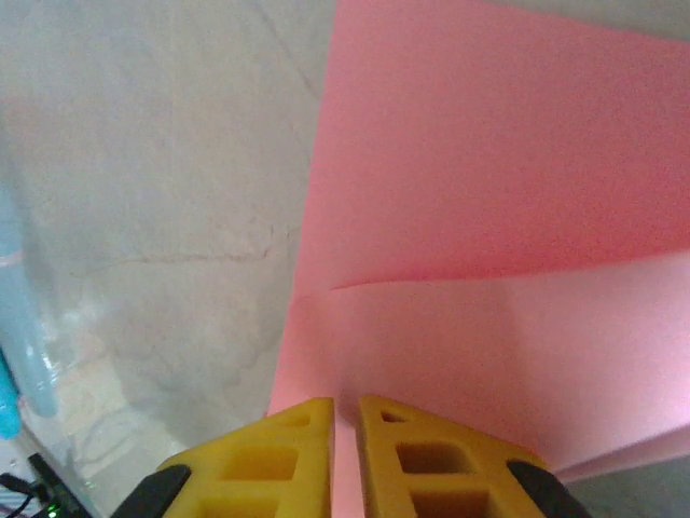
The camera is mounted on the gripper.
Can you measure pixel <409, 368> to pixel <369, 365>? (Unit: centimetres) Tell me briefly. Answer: About 0.9 centimetres.
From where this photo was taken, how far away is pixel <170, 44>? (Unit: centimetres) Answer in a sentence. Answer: The camera is 9.2 centimetres from pixel <170, 44>.
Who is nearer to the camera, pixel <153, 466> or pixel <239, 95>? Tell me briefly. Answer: Pixel <239, 95>, I think.
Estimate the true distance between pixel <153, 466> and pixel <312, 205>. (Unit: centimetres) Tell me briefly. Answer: Somewhere around 18.7 centimetres.
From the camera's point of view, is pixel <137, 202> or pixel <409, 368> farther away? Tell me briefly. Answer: pixel <137, 202>
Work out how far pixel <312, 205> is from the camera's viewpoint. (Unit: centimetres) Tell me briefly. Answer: 8.2 centimetres or so.
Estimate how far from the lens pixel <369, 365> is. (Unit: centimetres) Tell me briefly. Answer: 8.5 centimetres.
